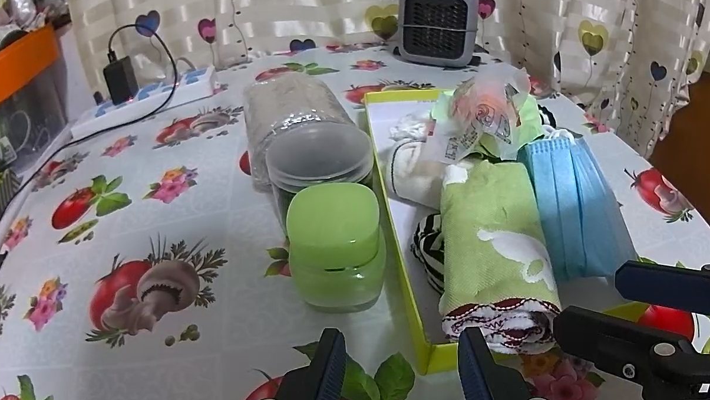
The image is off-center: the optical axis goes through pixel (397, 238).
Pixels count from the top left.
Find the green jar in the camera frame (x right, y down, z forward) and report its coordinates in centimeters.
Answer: (-3.0, -0.4, 17.1)
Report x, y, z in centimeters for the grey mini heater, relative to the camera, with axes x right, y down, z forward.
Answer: (5.6, -34.1, 44.8)
